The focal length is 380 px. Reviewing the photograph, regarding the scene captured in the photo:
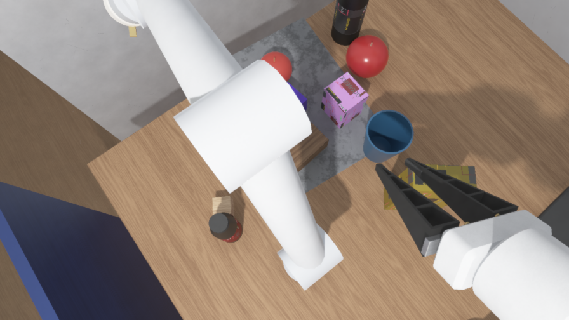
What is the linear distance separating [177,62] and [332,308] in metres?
0.535

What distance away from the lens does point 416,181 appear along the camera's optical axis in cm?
54.7

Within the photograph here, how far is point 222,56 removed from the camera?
0.273 meters

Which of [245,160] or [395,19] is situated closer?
[245,160]

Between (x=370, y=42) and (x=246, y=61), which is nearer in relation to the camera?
(x=370, y=42)

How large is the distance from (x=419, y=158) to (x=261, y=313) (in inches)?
16.44

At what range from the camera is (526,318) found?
10.03 inches

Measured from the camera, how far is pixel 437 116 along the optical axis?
766 millimetres

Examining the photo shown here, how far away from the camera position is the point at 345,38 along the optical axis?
0.790 meters

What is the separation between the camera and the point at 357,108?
2.337 feet

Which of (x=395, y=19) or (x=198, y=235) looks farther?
(x=395, y=19)

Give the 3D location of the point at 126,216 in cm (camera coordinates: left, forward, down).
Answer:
(30.3, 72.1, 10.7)

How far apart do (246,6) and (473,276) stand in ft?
3.465

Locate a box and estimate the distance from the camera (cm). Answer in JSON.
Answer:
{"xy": [343, 100], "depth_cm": 68.6}

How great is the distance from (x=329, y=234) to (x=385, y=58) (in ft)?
1.174

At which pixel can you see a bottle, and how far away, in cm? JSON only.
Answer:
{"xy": [225, 227], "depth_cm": 58.3}

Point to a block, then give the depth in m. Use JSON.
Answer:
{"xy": [223, 205], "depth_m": 0.689}

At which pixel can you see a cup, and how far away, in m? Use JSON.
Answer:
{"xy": [387, 135], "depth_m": 0.738}

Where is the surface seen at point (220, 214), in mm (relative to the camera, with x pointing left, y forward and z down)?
(99, 588, 85)

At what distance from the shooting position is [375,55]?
2.376 feet

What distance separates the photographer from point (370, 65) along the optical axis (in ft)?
2.394
